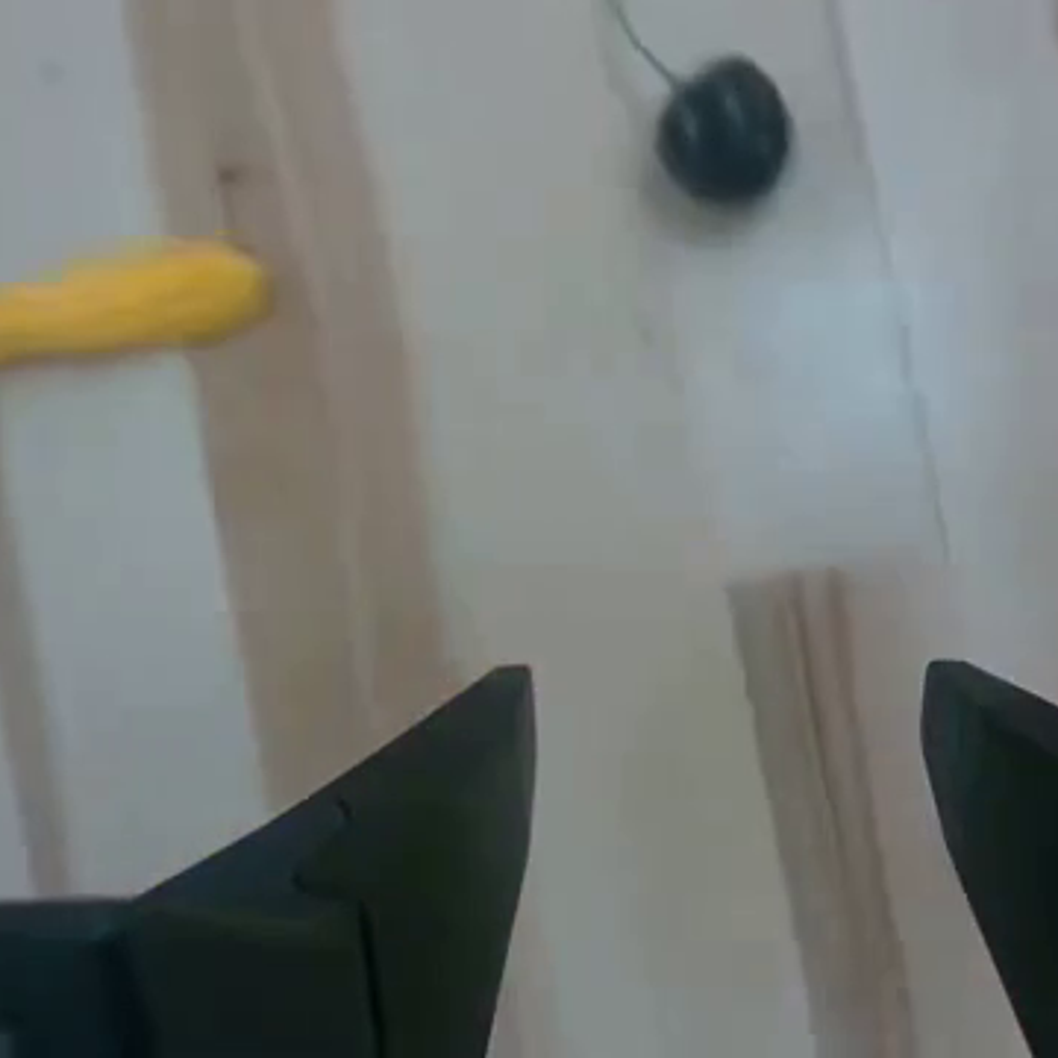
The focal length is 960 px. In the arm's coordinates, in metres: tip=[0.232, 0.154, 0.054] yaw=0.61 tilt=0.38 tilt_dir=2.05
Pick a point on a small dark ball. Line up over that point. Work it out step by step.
Small dark ball: pixel (727, 127)
Going straight down, the gripper lands at: (677, 640)
Error right in the picture ≈ 0.007 m
Error up in the picture ≈ 0.090 m
Picture right, in the arm's axes = (cos(yaw), sin(yaw)) = (cos(0.61), sin(0.61)) = (0.820, 0.573)
Picture up, in the arm's axes = (-sin(yaw), cos(yaw)) = (-0.573, 0.820)
Move = error right × picture right + error up × picture up = 0.007 × (0.820, 0.573) + 0.090 × (-0.573, 0.820) = (-0.046, 0.078) m
New position = tip + move = (0.232, 0.154) + (-0.046, 0.078) = (0.186, 0.232) m
Length of the move = √((-0.046)² + 0.078²) = 0.091 m
Lined up already (within 0.02 m)? 0.091 ≥ 0.02, so no
